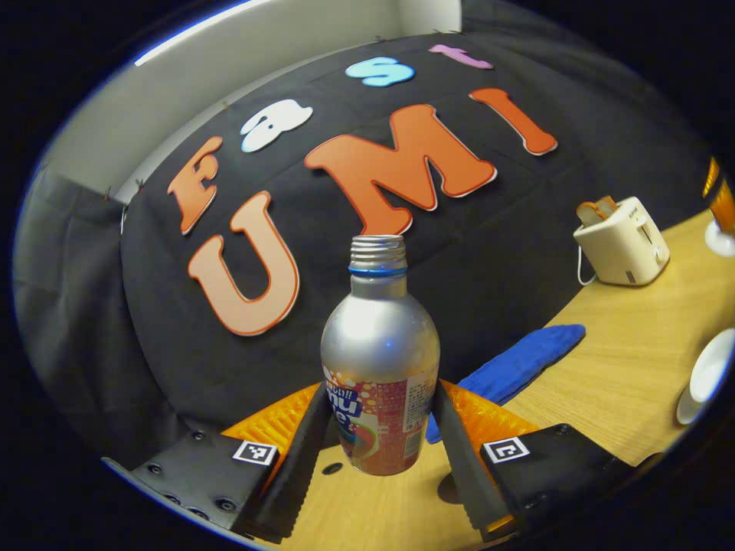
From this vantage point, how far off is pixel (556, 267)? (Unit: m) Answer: Depth: 0.399 metres.
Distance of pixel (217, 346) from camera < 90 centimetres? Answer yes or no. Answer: yes
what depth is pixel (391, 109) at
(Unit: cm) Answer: 45.7 centimetres.
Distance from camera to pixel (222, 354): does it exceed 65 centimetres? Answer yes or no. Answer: no
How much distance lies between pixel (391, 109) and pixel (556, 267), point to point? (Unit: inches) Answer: 21.8 inches or so.
